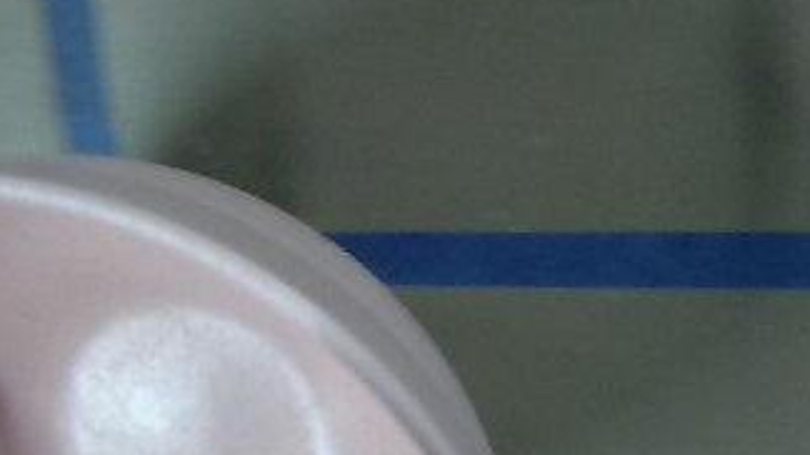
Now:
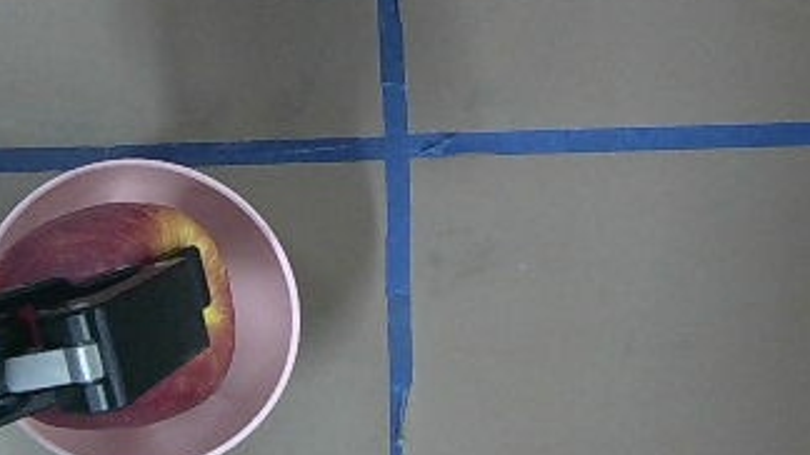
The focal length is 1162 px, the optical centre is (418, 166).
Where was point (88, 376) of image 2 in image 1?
moved
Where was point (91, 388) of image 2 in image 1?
moved
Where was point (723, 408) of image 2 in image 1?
out of view
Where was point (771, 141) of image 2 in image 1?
out of view
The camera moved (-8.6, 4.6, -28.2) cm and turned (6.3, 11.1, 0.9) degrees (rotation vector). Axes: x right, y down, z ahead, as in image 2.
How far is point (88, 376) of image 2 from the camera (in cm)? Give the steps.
In image 1: it moved, so can't triangulate
Estimated depth ≈ 29.9 cm
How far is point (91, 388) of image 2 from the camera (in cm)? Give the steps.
In image 1: it moved, so can't triangulate
Estimated depth ≈ 30.0 cm
